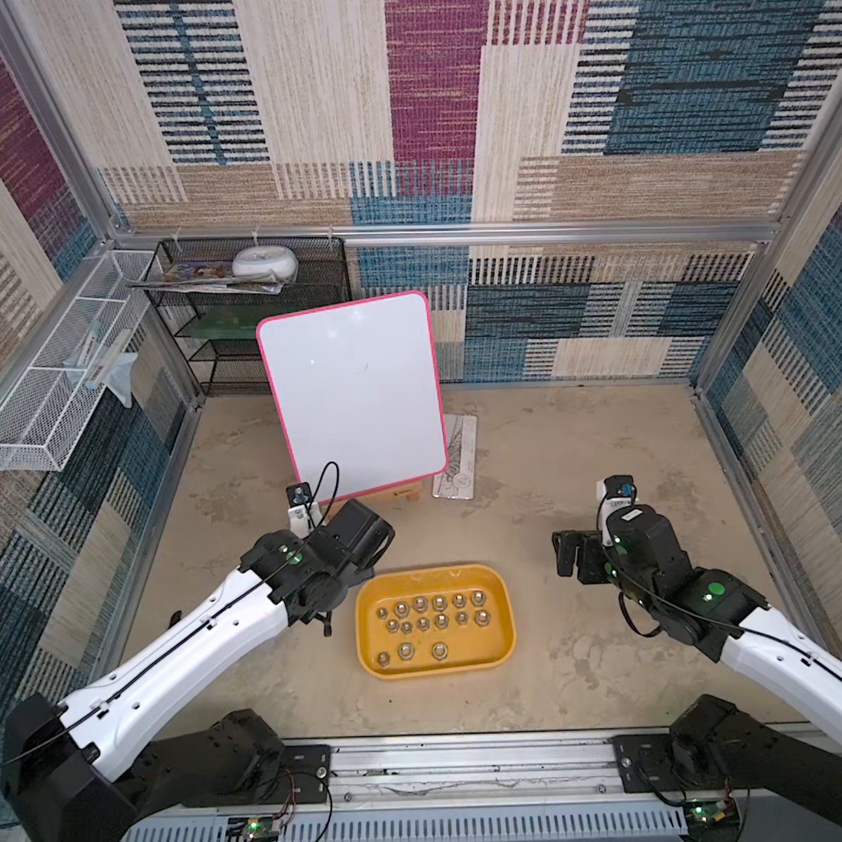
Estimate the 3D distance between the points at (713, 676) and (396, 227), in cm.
92.0
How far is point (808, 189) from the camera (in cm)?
88.8
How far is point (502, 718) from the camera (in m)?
0.801
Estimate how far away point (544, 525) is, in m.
1.002
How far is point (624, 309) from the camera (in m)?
1.123
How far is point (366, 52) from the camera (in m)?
0.749
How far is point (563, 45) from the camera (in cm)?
74.7
